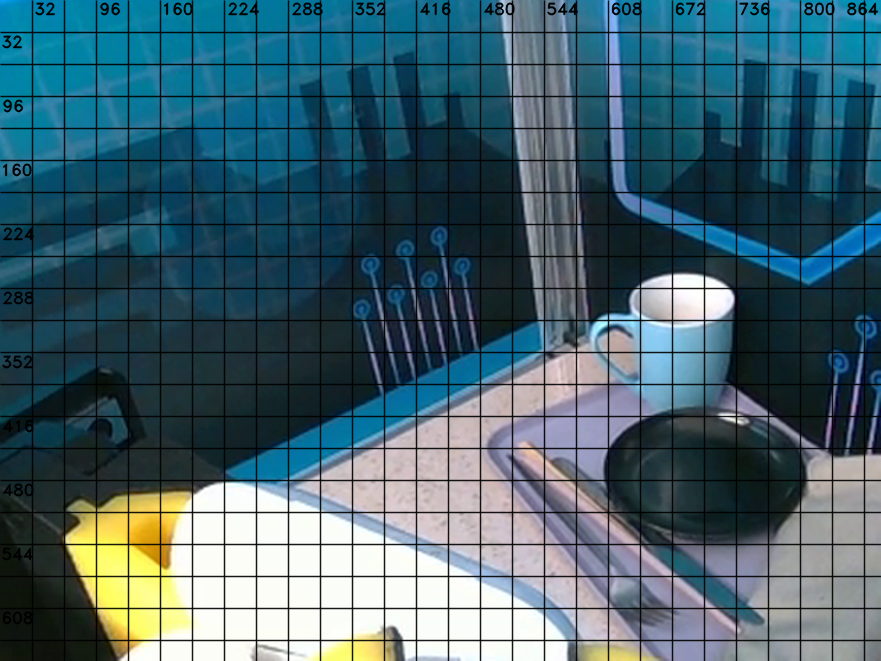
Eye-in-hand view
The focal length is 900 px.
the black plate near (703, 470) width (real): 0.15 metres.
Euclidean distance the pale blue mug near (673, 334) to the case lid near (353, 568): 0.62 metres.
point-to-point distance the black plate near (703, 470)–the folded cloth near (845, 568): 0.15 metres.
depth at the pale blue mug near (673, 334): 0.71 metres.
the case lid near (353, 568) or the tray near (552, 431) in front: The case lid.
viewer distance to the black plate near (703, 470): 0.70 metres.
